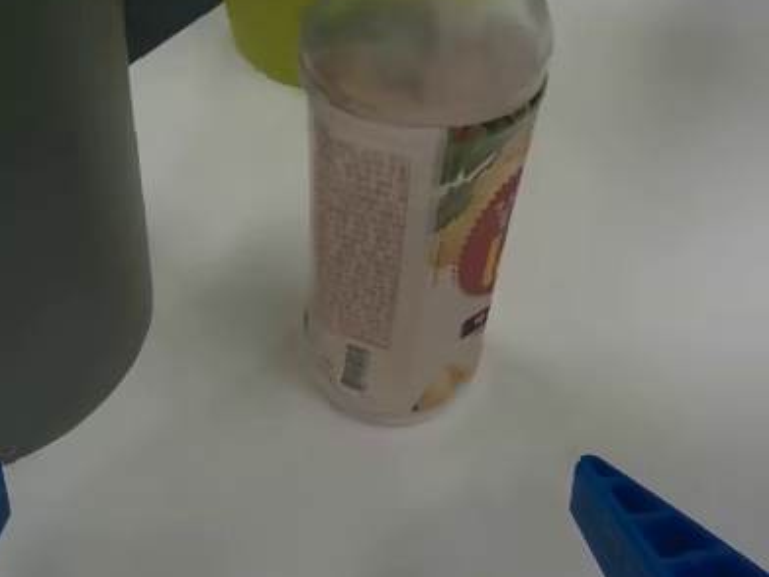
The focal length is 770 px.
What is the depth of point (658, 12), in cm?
48.9
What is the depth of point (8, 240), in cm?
22.1
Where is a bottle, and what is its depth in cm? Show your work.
Position in the image: (424, 71)
Edge pixels: (307, 87), (544, 87)
Span in the image = 544 - 307 = 237 px
Real span ~ 6.1 cm
Distance from the camera = focal length * real span / span in the image = 770 * 6.1 / 237 = 19.8 cm
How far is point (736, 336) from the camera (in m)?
0.318
